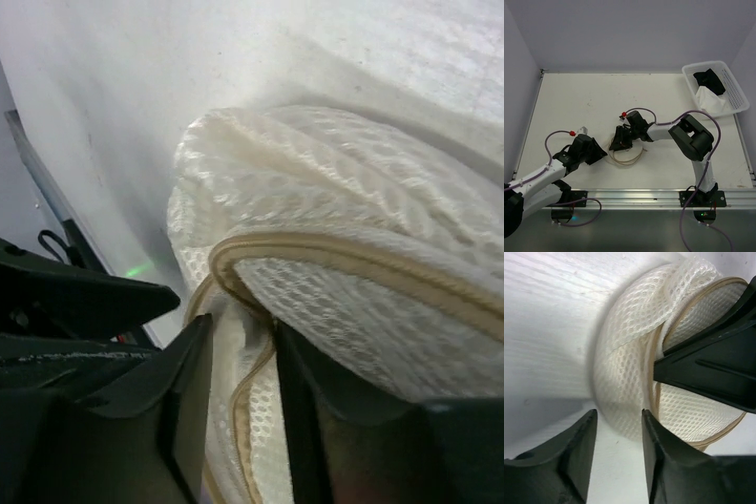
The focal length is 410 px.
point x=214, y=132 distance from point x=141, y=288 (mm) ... 108
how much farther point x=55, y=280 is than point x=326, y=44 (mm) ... 104
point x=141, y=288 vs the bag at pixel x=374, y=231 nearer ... bag at pixel x=374, y=231
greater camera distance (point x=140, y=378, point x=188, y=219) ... point x=188, y=219
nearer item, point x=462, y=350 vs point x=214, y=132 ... point x=462, y=350
